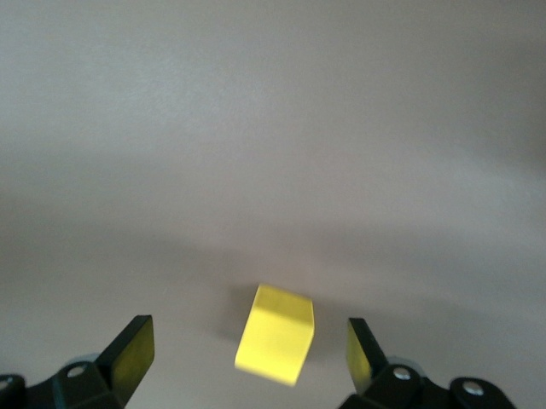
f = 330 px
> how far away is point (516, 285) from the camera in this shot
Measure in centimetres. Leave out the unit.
26.8
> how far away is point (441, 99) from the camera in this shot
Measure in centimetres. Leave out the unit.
25.4
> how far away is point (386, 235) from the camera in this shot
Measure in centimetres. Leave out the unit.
27.2
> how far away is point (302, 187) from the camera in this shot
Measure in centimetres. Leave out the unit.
27.3
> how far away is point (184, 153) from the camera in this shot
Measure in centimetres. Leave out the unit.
27.7
